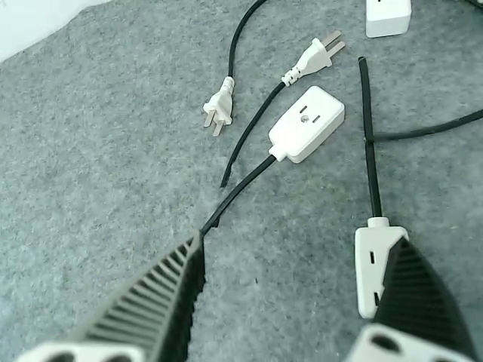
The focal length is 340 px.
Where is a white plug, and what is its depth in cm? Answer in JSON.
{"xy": [388, 16], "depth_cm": 25.2}
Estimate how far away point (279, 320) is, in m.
0.21
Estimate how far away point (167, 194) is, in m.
0.27
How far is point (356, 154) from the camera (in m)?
0.24
